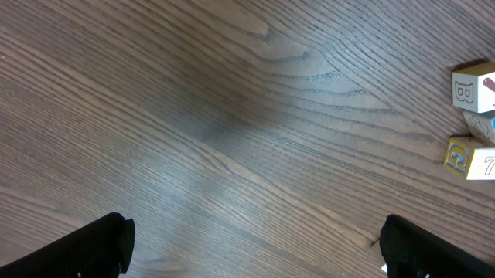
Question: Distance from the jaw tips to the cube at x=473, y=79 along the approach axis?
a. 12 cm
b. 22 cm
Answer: a. 12 cm

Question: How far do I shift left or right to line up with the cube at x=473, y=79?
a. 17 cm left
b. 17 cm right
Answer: b. 17 cm right

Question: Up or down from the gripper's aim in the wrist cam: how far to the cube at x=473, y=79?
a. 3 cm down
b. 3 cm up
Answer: b. 3 cm up

